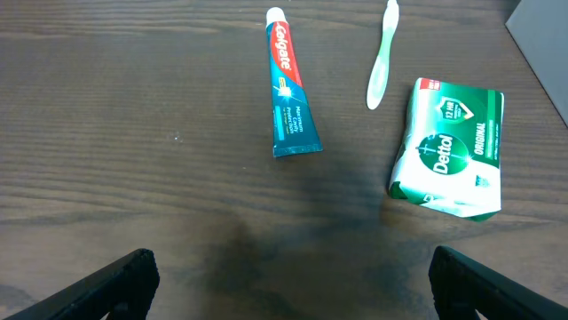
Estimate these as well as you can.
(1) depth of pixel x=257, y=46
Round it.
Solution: About 26cm.
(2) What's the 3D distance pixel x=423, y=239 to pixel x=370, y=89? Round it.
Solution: Somewhere around 12cm.
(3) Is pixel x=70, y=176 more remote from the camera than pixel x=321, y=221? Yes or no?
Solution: yes
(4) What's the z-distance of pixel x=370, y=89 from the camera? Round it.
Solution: It's about 22cm away.
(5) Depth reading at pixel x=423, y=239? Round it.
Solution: It's roughly 17cm from the lens.
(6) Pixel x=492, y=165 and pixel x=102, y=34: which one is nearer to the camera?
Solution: Pixel x=492, y=165 is in front.
